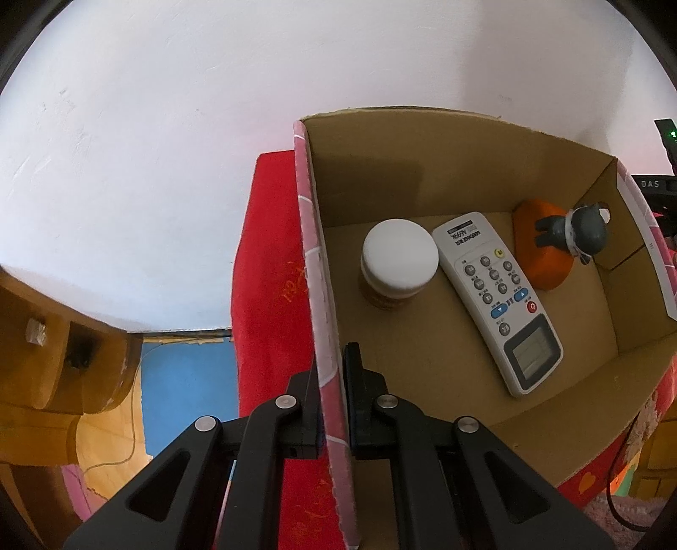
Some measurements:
**Question:** Which is further into the scene, point (441, 294) or point (259, 422)?
A) point (441, 294) B) point (259, 422)
**Answer:** A

**Question:** How far do you reckon point (304, 174) is from point (441, 294)?
A) 211 millimetres B) 140 millimetres
**Answer:** B

**Question:** I want to know how far point (443, 383) is from the camera.
A) 177 millimetres B) 359 millimetres C) 1470 millimetres D) 726 millimetres
**Answer:** A

**Question:** Which object, point (304, 174) or point (511, 337), has more distance to the camera?
A) point (511, 337) B) point (304, 174)
**Answer:** A

**Question:** How far does point (528, 385) lie from the point of view of this shot?
A) 74 millimetres B) 317 millimetres C) 153 millimetres D) 657 millimetres
**Answer:** C

